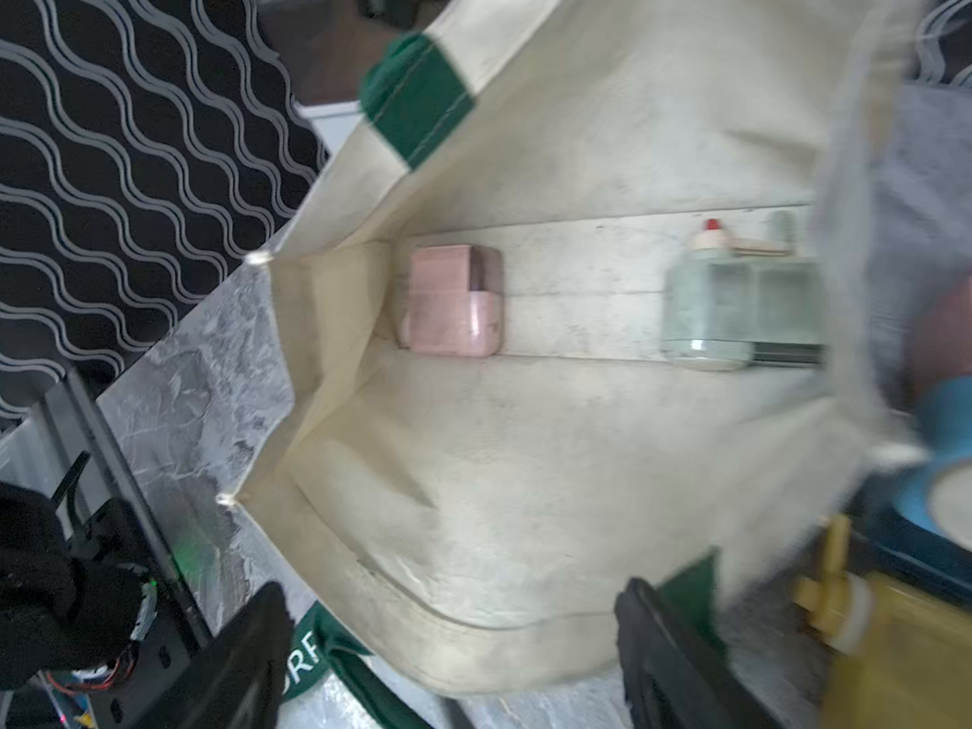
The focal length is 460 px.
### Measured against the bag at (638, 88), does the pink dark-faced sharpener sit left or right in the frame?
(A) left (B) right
(A) left

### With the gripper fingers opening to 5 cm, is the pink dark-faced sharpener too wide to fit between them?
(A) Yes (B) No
(A) Yes

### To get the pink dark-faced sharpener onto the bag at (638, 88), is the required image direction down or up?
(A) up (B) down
(A) up

